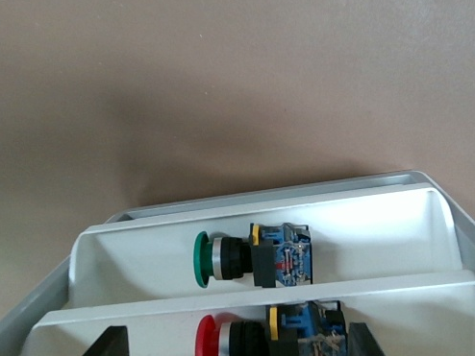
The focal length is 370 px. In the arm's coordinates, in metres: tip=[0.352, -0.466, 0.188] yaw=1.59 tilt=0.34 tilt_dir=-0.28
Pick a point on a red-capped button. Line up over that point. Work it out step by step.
Red-capped button: pixel (261, 347)
Where the gripper would land: (259, 241)
Offset right in the picture ≈ 0.008 m
Offset up in the picture ≈ -0.020 m
Picture right, in the arm's axes = (cos(yaw), sin(yaw)) = (cos(1.59), sin(1.59)) = (-0.019, 1.000)
Picture up, in the arm's axes = (-sin(yaw), cos(yaw)) = (-1.000, -0.019)
Move = offset right × picture right + offset up × picture up = 0.008 × (-0.019, 1.000) + (-0.020) × (-1.000, -0.019) = (0.020, 0.008) m
Target = tip + move = (0.352, -0.466) + (0.020, 0.008) = (0.372, -0.458) m
Length of the move = √(0.020² + 0.008²) = 0.022 m
Lined up before moving (within 0.02 m)? 0.022 ≥ 0.02, so no
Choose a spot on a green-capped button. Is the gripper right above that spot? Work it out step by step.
Green-capped button: pixel (246, 256)
Where the gripper would land: (259, 241)
Offset right in the picture ≈ -0.009 m
Offset up in the picture ≈ -0.012 m
Picture right, in the arm's axes = (cos(yaw), sin(yaw)) = (cos(1.59), sin(1.59)) = (-0.019, 1.000)
Picture up, in the arm's axes = (-sin(yaw), cos(yaw)) = (-1.000, -0.019)
Move = offset right × picture right + offset up × picture up = -0.009 × (-0.019, 1.000) + (-0.012) × (-1.000, -0.019) = (0.012, -0.009) m
Target = tip + move = (0.352, -0.466) + (0.012, -0.009) = (0.364, -0.475) m
Length of the move = √(0.012² + (-0.009)²) = 0.015 m
Lined up (within 0.02 m)? 0.015 < 0.02, so yes
